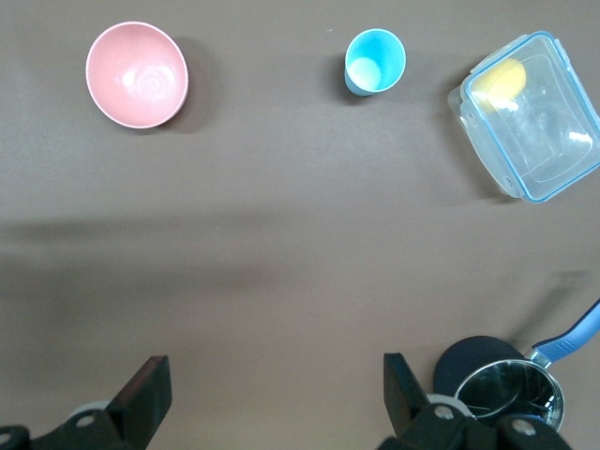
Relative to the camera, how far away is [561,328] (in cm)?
60.3

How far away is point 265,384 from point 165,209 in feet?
1.092

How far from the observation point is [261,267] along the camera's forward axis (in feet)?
1.883

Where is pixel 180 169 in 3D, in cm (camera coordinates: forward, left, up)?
(54.6, 18.4, 8.6)

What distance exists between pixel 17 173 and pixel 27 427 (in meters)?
0.430

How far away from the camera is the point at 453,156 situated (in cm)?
55.1

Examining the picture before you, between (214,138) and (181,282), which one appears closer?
(214,138)

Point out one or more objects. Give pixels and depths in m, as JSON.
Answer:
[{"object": "pot", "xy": [506, 394], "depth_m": 0.575}]

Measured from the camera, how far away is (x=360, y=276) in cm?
58.0

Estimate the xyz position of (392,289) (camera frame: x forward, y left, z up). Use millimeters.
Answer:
(584, -145, -101)

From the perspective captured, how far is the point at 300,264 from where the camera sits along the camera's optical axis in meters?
0.575

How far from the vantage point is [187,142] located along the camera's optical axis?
54.0 centimetres

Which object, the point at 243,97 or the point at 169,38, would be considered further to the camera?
the point at 243,97

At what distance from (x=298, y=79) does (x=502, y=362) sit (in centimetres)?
50.8

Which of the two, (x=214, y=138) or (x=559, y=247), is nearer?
(x=214, y=138)

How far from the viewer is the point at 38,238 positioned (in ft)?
1.835

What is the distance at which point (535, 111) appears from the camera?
492mm

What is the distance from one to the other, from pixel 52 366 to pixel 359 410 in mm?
521
